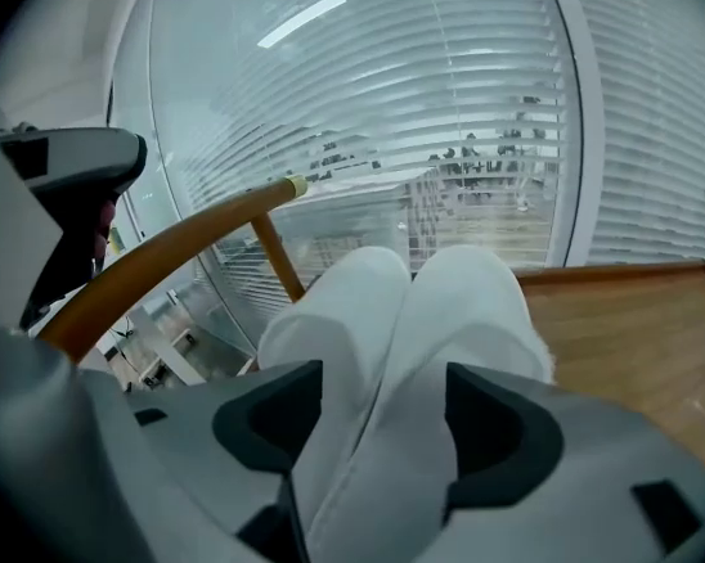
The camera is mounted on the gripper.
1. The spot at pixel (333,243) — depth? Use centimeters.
Somewhere near 39.7 cm.
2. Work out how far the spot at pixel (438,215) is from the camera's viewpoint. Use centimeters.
That's 27.3 cm.
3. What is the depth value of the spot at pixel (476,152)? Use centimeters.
It's 19.6 cm away.
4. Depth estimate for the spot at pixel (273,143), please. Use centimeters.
Around 31.6 cm.
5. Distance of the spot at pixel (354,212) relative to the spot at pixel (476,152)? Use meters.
Around 0.220 m.
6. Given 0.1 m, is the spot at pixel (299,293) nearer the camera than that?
No.
